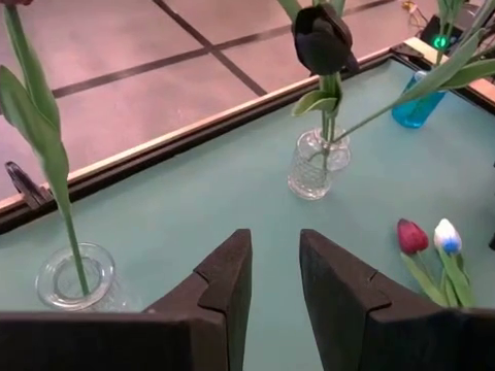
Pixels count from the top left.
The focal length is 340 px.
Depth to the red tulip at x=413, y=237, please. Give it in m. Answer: 0.429 m
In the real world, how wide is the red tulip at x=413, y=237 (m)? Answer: 0.035 m
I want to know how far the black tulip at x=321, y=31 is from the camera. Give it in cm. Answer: 18.6 cm
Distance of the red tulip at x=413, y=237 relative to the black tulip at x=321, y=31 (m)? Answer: 0.334 m
